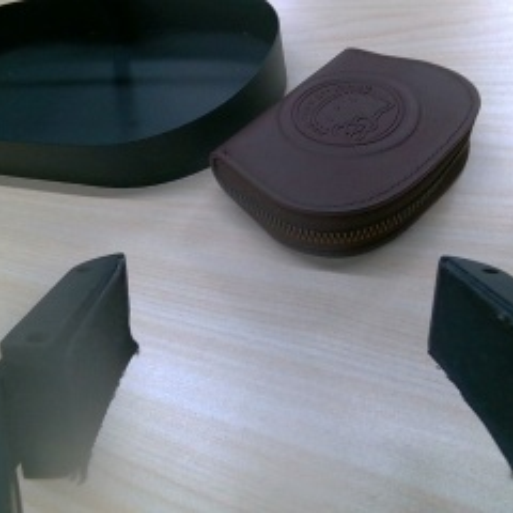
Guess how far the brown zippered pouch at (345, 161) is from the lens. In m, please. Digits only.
0.182
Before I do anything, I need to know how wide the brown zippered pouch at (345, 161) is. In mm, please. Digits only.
108
